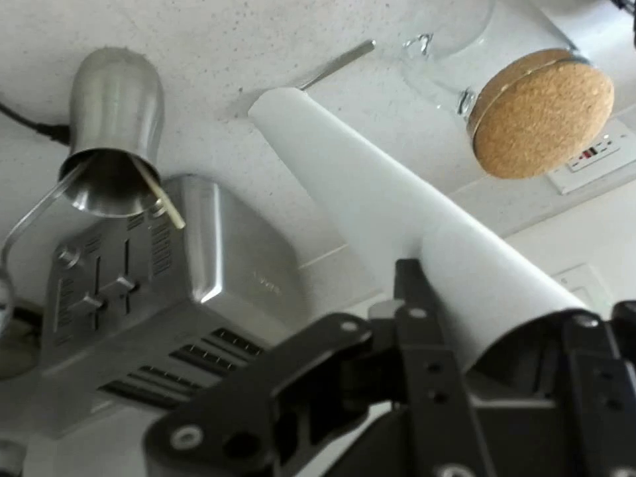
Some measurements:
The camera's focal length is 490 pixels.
distance camera to the silver cup at (117, 99) ... 45.0 cm
viewer distance to the spot at (378, 90) ... 58.3 cm
measured distance the leaning stick at (159, 191) to the silver cup at (117, 99) ... 10.2 cm
